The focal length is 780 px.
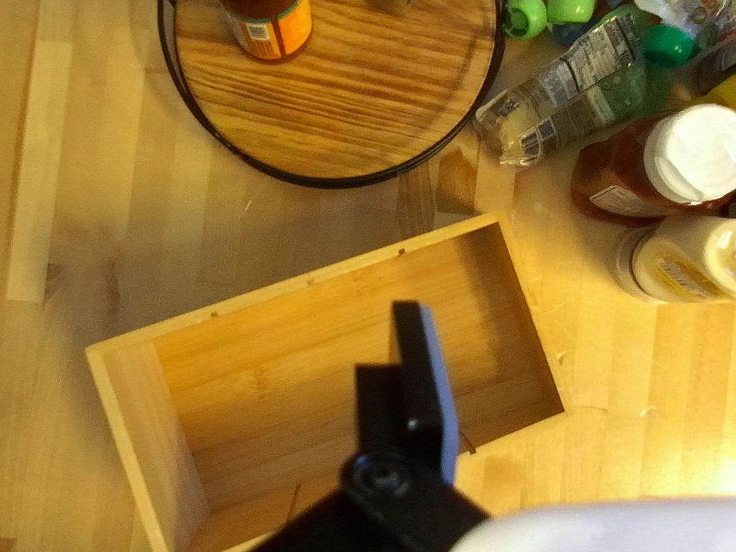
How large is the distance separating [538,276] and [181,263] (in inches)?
10.33

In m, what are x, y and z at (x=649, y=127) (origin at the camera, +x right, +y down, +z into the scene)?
(0.161, -0.085, 0.454)

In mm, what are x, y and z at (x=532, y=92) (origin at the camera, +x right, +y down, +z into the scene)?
(113, -127, 543)

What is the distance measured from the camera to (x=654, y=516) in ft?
0.264

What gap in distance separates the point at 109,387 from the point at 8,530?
212mm

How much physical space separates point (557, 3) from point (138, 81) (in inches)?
12.06

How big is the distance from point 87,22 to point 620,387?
0.477 m

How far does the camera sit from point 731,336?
0.578 m

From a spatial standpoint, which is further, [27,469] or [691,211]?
[27,469]

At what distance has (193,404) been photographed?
1.829ft

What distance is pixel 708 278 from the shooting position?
447 millimetres

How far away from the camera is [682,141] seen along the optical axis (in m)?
0.429

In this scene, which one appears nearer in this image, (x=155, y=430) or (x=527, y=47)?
(x=155, y=430)

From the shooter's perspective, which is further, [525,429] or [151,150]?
[151,150]

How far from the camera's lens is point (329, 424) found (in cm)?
56.2

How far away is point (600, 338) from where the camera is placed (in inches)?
22.66

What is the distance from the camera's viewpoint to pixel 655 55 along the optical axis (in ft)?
1.736

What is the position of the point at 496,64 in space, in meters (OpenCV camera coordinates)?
(0.090, -0.149, 0.552)

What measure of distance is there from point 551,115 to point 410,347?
0.451 m

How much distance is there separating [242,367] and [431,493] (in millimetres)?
468

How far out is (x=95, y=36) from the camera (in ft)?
1.879
